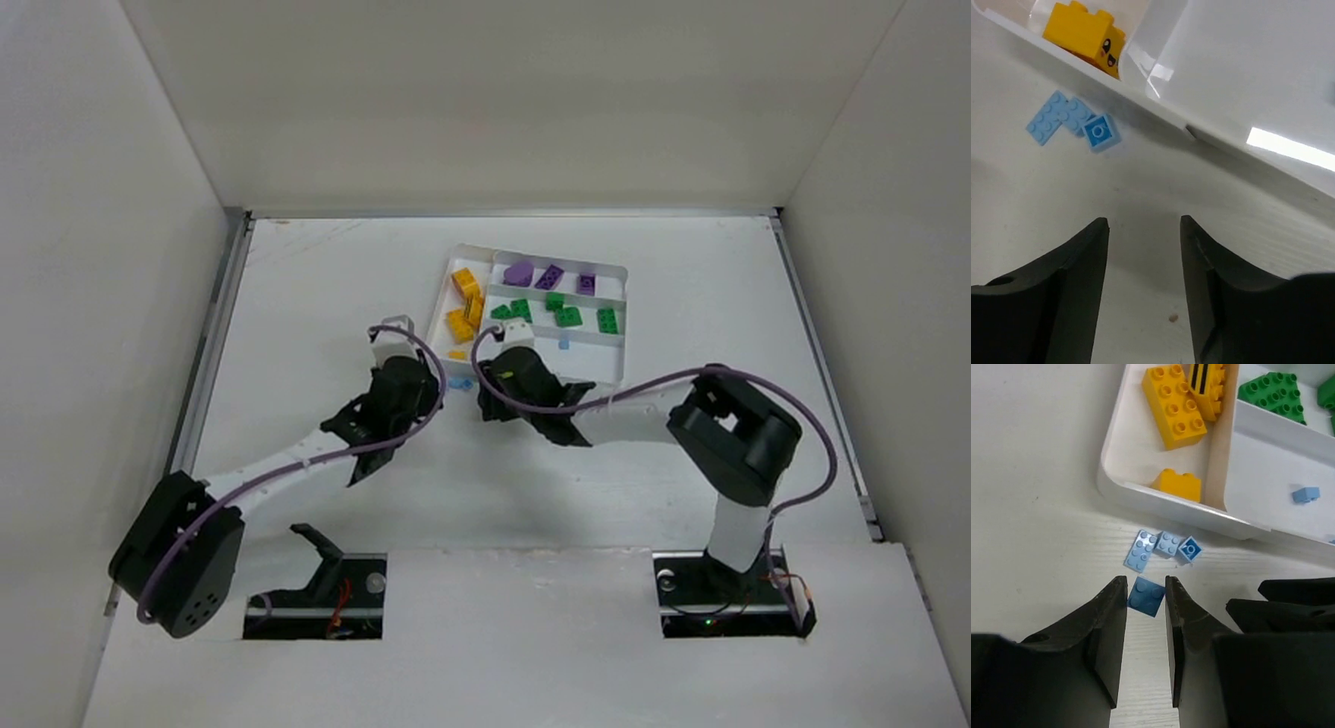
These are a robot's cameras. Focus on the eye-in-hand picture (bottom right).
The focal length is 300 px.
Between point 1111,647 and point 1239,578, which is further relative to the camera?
point 1239,578

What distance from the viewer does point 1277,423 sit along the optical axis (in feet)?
0.846

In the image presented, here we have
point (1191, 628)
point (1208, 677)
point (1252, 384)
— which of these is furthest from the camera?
point (1252, 384)

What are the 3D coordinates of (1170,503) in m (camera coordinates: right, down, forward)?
(0.012, -0.030, 0.208)

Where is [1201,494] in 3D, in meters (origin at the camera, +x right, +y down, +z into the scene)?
(0.042, -0.044, 0.253)

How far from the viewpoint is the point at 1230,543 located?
10.21 inches

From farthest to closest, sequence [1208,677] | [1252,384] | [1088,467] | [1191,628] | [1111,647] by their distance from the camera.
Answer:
[1252,384] → [1088,467] → [1111,647] → [1191,628] → [1208,677]

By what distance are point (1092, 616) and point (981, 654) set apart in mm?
58

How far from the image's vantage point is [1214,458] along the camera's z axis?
250 mm

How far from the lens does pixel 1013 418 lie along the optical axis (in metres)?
0.227

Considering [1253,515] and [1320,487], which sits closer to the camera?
[1253,515]

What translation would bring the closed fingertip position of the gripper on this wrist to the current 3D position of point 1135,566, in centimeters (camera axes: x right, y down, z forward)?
(-1.3, -0.3, 8.3)

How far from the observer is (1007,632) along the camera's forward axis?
0.205 m

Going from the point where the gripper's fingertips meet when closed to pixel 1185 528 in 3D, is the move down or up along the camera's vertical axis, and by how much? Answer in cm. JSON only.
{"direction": "up", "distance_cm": 3.3}

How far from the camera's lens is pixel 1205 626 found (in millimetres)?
84

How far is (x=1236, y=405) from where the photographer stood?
0.802ft

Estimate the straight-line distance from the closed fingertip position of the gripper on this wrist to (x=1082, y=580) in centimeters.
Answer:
9.0

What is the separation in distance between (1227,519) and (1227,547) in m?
0.047

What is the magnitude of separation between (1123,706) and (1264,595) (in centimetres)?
14.0

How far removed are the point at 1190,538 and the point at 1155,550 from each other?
3.0 centimetres

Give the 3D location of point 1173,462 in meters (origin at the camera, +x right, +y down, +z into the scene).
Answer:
(0.017, -0.072, 0.254)

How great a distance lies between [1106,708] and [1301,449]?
0.290 meters

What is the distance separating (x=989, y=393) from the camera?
0.740ft

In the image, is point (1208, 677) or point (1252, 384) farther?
point (1252, 384)

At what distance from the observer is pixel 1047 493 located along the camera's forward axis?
225 mm

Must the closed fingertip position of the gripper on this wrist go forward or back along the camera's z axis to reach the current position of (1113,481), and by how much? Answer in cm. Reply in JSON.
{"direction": "forward", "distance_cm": 4.6}

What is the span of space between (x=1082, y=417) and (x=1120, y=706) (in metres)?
0.225
